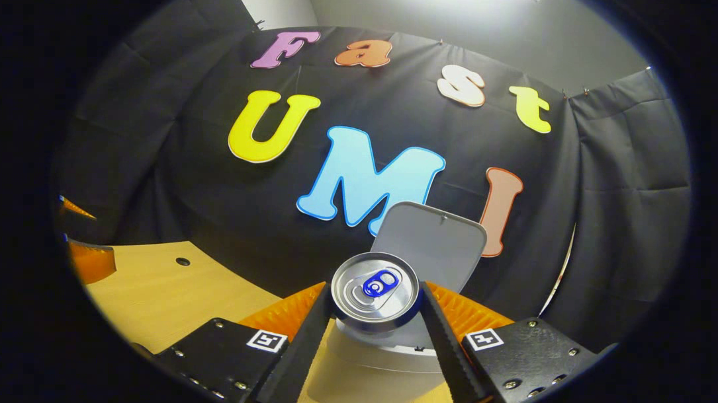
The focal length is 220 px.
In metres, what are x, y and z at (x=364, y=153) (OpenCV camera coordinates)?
(0.015, -0.143, 0.539)

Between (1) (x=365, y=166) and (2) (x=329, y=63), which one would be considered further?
(2) (x=329, y=63)

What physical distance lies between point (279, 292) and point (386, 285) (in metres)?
0.601

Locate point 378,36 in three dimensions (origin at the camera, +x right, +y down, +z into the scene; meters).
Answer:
(0.069, -0.843, 0.658)

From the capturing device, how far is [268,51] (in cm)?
65.0

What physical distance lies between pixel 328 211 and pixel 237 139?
1.351 feet

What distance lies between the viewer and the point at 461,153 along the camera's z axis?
53.9cm

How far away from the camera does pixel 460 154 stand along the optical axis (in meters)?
0.539

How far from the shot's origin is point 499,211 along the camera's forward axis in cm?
51.9

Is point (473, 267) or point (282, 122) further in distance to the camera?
point (282, 122)

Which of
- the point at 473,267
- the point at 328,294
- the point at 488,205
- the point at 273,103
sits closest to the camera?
the point at 328,294

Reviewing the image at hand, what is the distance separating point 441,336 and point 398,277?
0.053 meters

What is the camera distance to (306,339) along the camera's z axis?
0.076 meters

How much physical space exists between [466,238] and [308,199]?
0.390 m

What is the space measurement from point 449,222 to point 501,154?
0.428 meters

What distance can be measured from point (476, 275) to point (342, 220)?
0.446 metres

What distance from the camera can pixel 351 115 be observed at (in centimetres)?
57.1

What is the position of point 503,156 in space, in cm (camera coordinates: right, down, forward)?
(45.5, -16.1, 53.4)

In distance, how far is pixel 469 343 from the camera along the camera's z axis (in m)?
0.055

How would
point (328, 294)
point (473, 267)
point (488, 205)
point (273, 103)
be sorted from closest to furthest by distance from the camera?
point (328, 294), point (473, 267), point (488, 205), point (273, 103)

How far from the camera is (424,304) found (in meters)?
0.114

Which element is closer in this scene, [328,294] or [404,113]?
[328,294]

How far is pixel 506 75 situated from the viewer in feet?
1.939
